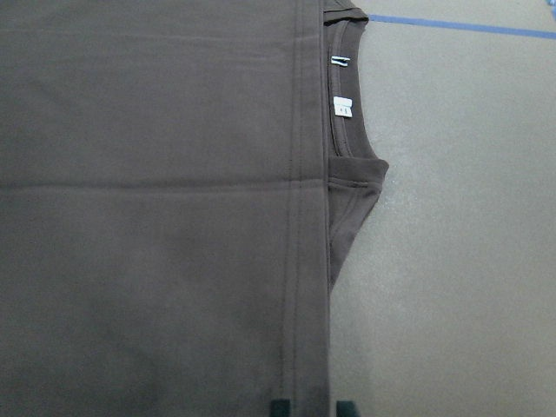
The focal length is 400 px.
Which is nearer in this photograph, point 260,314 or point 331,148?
point 260,314

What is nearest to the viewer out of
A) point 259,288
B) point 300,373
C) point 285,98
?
point 300,373

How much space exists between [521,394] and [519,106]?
0.692 ft

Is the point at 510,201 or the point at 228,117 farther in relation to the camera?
the point at 228,117

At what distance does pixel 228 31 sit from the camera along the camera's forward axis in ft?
1.11

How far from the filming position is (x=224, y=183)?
0.24 meters

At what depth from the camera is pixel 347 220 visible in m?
0.23

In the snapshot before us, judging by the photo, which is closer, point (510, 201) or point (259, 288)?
point (259, 288)

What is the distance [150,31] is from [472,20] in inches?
11.28

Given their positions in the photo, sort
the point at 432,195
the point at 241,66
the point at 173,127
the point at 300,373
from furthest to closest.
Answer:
the point at 241,66 → the point at 173,127 → the point at 432,195 → the point at 300,373

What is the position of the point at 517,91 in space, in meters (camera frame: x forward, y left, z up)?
(0.310, -0.184, 0.089)

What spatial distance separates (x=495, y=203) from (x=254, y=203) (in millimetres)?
147

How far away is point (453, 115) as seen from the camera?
0.29 meters

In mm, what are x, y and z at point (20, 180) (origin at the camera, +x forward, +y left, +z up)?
(239, 154, 16)

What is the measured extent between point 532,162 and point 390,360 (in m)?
0.17

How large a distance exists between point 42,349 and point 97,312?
0.090 ft

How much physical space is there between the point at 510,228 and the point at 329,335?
0.424ft

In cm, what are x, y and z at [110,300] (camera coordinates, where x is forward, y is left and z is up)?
(19.8, 8.3, -4.6)

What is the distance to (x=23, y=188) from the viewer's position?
236 millimetres

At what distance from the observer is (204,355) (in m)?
0.18

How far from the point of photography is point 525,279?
216 millimetres

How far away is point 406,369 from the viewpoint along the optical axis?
0.613 ft

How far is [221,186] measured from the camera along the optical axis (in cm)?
24.2
